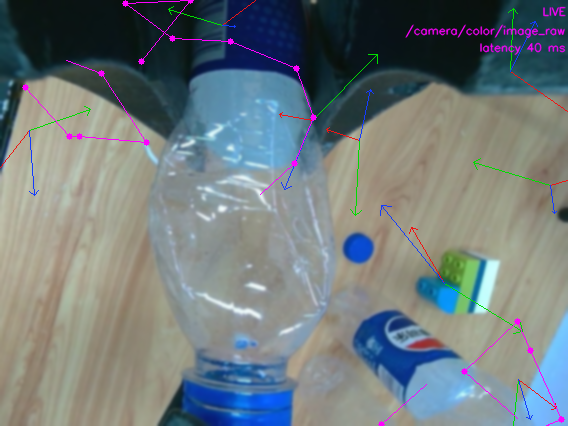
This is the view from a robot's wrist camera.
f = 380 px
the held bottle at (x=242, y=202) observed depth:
9 cm.
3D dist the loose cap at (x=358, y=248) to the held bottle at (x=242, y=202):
33 cm.
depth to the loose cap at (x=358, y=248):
40 cm.
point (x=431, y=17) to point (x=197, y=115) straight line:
6 cm.
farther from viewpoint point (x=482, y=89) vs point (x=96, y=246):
Point (x=96, y=246).
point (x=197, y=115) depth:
9 cm.
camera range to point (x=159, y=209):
9 cm.
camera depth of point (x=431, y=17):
4 cm.
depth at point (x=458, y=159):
44 cm.
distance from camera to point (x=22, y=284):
30 cm.
